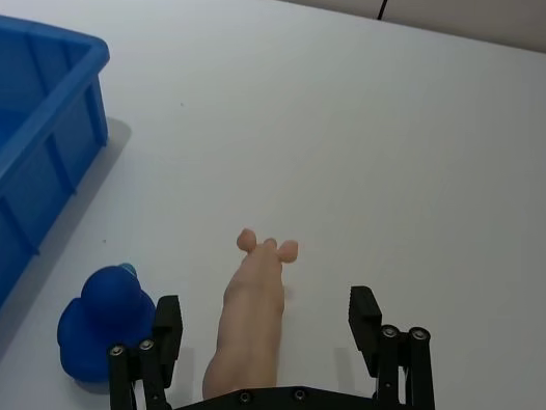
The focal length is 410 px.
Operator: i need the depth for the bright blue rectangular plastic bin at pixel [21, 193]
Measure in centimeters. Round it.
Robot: 20 cm
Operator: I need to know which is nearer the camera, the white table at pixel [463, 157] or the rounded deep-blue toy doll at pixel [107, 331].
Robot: the rounded deep-blue toy doll
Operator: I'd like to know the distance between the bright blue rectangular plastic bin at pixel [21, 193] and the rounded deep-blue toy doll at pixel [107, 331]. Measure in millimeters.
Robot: 84 mm
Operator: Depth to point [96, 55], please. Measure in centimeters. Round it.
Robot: 24 cm
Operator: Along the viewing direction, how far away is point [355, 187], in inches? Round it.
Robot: 12 in
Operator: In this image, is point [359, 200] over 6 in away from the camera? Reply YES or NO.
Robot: YES
